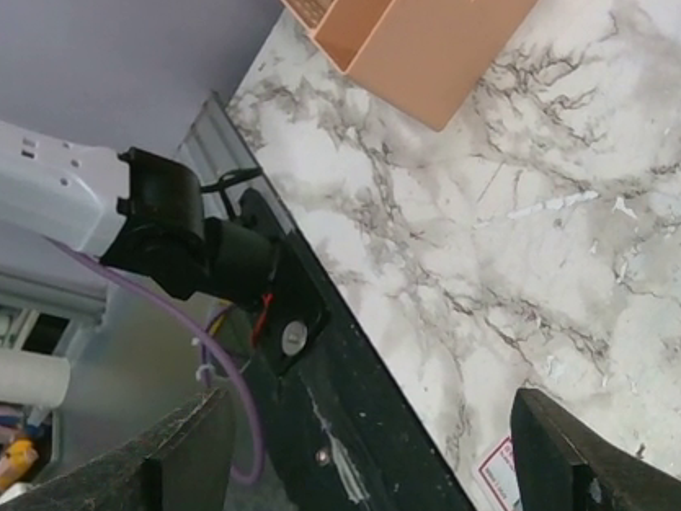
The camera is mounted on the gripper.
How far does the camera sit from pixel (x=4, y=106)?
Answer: 76.1cm
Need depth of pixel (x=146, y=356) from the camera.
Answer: 76.2cm
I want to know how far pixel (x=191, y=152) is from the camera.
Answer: 82.4cm
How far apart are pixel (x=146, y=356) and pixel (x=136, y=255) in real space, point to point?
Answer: 27.3cm
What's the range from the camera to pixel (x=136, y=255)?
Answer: 51.9cm
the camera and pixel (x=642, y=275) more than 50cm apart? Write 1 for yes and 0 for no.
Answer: 0
